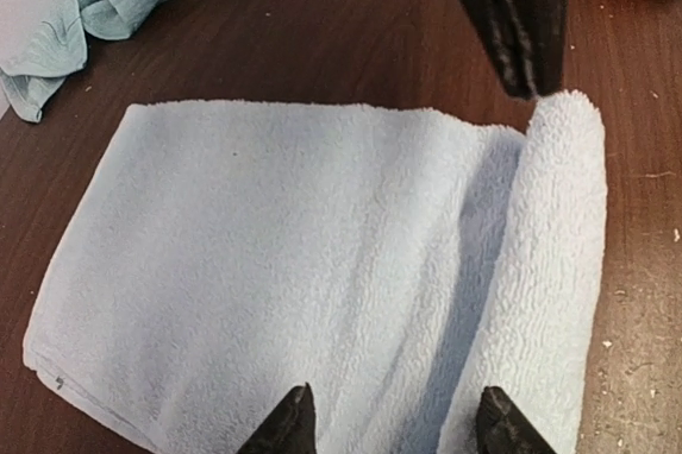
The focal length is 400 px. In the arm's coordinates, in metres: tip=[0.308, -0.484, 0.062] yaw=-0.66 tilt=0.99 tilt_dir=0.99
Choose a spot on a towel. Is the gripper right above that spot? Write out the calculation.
Towel: at (400, 262)
Where the gripper would land: (408, 411)
Error right in the image ≈ -0.002 m
Error up in the image ≈ 0.054 m
Image right, in the arm's axes = (cos(yaw), sin(yaw)) = (cos(-0.66), sin(-0.66)) = (0.790, -0.613)
Image up, in the arm's axes = (-sin(yaw), cos(yaw)) = (0.613, 0.790)
Move = error right * image right + error up * image up = -0.002 * (0.790, -0.613) + 0.054 * (0.613, 0.790) = (0.032, 0.044) m
New position = tip + move = (0.308, -0.484) + (0.032, 0.044) = (0.340, -0.440) m
Length of the move = sqrt(0.032^2 + 0.044^2) = 0.054 m
Lined up (within 0.02 m)? 0.054 >= 0.02, so no
